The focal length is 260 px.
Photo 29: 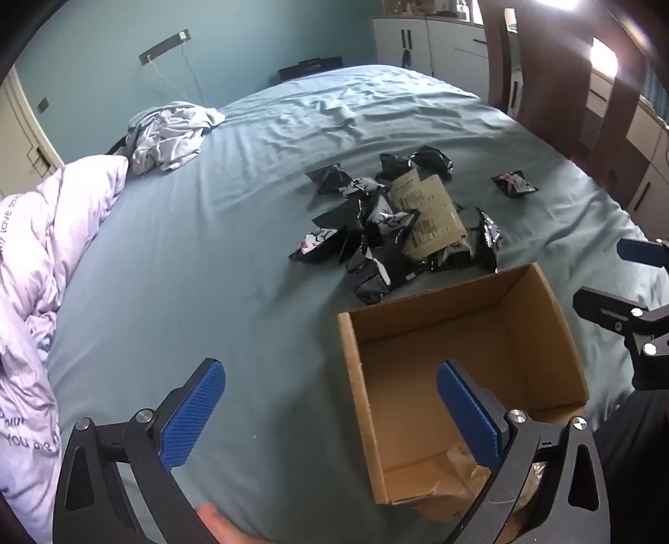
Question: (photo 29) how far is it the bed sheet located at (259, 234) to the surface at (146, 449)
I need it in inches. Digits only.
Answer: 11.8

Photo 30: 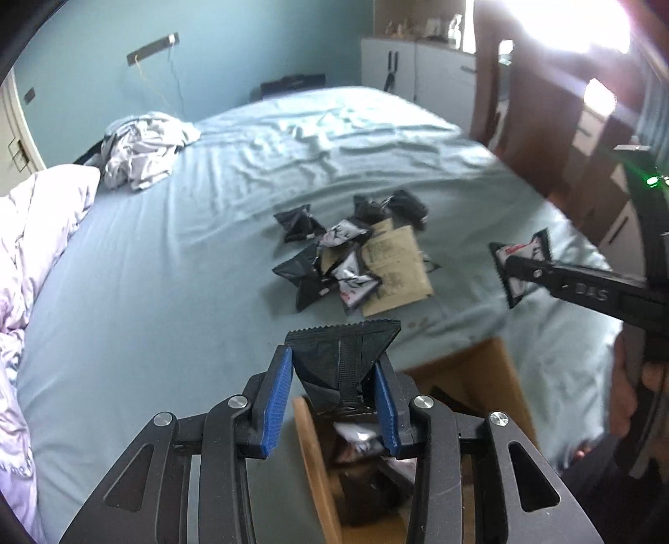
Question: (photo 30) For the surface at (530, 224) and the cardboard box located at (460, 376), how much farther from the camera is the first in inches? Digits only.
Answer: 4.8

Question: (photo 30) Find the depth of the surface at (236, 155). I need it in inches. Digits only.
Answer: 19.2

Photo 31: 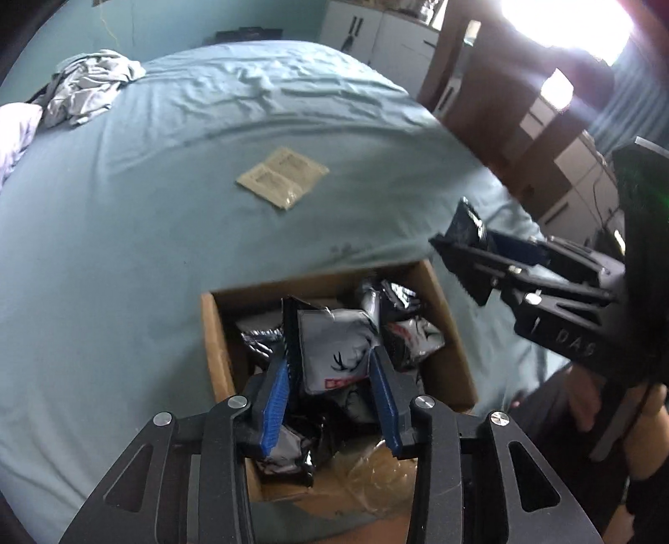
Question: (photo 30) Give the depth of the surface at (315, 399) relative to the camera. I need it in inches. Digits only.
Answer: 4.4

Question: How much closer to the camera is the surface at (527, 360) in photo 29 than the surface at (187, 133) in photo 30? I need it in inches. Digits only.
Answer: 14.2

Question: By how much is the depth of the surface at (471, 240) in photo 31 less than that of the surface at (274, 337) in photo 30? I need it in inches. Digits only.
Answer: 4.4

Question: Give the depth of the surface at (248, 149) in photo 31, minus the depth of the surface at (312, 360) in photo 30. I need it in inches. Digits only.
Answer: 7.5

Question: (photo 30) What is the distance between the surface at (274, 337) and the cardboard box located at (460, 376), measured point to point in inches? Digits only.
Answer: 7.8

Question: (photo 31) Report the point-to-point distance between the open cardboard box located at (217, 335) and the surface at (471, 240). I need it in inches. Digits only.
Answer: 6.7

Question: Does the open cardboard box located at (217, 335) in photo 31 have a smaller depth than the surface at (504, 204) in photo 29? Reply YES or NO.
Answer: YES.

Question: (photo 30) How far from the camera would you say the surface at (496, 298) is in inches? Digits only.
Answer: 10.9

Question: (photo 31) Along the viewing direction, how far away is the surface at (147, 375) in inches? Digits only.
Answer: 6.7

